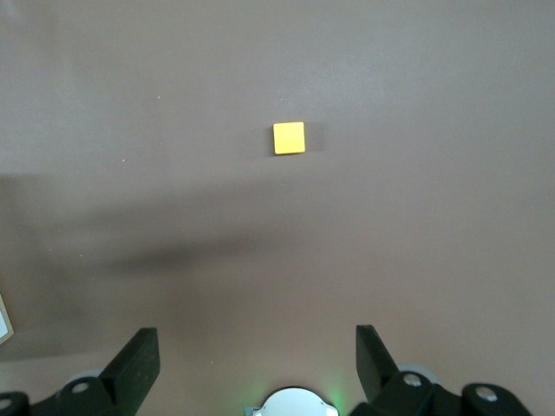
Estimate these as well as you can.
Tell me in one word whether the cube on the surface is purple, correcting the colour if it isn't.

Yellow

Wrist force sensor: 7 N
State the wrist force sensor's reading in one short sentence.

The wrist force sensor reads 7 N.

In gripper-forward terms, how far away is the block located at (289, 138) from the tips? Use cm.

42.2 cm

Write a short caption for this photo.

Gripper above a small cube

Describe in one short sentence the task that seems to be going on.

The gripper seems to be approaching a small block to pick it up.

How much higher or lower than the tool line is the block located at (289, 138), as seen by the wrist camera? Use cm.

up by 13.2 cm

